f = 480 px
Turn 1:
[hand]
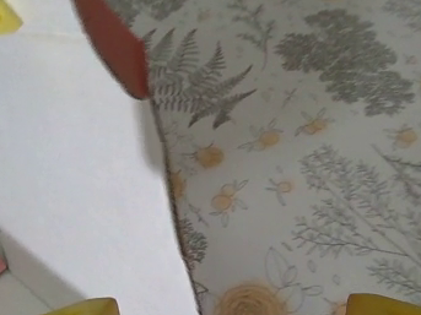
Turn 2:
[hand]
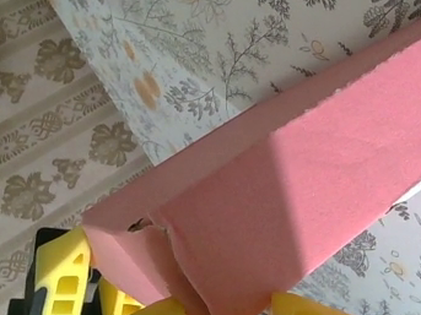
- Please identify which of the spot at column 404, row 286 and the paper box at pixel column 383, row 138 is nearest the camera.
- the paper box at pixel column 383, row 138
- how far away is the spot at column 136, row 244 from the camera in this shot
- 0.090 metres
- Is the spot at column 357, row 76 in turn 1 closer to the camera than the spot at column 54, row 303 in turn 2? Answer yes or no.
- no
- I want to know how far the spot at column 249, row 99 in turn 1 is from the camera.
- 0.368 metres
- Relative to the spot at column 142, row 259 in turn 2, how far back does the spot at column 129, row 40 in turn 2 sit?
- 0.349 metres
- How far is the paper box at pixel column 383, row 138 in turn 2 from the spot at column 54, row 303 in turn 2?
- 0.210 metres
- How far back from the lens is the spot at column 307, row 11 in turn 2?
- 0.216 metres
